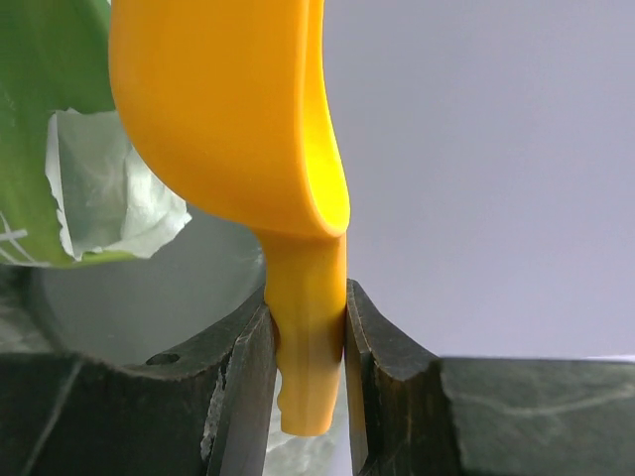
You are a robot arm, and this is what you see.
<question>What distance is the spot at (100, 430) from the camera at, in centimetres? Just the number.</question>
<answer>3.6</answer>
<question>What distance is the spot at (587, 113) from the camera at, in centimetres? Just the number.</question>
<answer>55.1</answer>
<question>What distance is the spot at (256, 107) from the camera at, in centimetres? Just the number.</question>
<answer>7.3</answer>
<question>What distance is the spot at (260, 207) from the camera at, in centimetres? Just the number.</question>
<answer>8.7</answer>
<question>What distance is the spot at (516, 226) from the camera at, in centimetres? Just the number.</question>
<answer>67.3</answer>
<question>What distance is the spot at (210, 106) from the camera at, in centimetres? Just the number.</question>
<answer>7.4</answer>
